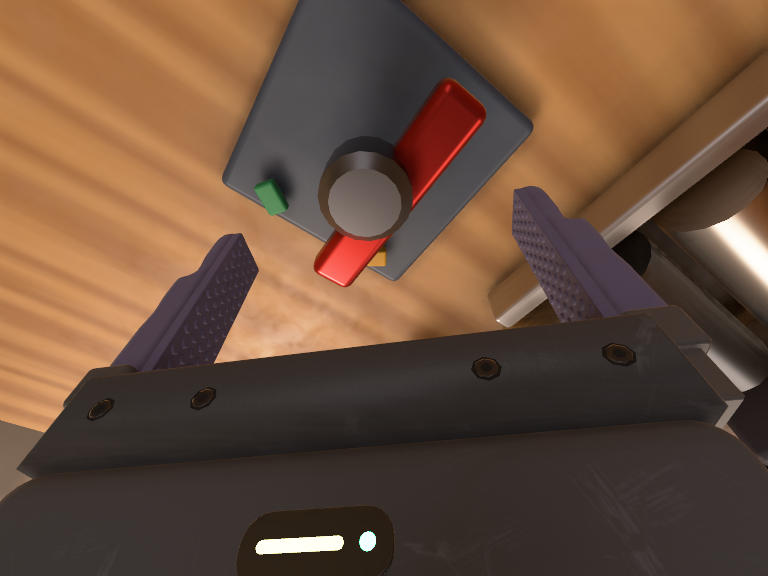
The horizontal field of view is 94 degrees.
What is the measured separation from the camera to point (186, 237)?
28.4 cm

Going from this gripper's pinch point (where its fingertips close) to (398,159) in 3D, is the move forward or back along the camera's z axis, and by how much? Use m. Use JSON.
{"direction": "forward", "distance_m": 0.027}

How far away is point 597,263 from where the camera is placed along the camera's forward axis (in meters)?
0.094

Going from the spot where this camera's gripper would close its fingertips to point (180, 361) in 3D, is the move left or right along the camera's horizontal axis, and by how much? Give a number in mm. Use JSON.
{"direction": "left", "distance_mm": 56}

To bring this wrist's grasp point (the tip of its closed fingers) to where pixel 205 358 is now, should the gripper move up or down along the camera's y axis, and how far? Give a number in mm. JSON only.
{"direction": "down", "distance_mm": 46}

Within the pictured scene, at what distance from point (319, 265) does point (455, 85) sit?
120 millimetres

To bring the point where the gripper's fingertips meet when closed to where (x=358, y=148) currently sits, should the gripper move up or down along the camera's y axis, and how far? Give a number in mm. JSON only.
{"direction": "up", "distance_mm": 43}

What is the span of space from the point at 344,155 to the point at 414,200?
45mm

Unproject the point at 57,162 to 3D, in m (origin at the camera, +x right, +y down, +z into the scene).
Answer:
(-0.226, -0.087, 0.249)

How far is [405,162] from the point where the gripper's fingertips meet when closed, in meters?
0.050

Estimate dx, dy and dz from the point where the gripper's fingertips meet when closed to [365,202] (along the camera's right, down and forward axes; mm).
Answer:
(-6, -18, 24)

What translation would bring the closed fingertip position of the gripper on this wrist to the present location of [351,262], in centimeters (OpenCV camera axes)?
(-1.6, 0.8, 6.5)

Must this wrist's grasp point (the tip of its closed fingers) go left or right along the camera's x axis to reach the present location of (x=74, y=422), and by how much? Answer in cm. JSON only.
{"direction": "left", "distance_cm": 5.4}

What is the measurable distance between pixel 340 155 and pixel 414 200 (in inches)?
1.80

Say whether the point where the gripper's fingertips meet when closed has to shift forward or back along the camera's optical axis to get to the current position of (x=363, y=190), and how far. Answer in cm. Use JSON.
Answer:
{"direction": "forward", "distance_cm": 2.0}

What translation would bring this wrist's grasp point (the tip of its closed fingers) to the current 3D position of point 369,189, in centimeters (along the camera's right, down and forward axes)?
(-0.4, -2.4, 2.0)

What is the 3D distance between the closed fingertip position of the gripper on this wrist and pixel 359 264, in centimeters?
6.8

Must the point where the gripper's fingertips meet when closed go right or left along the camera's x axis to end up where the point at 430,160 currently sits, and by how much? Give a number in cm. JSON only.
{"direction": "right", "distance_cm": 2.6}

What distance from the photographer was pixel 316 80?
0.671 ft

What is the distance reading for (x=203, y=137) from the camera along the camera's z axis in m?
0.238
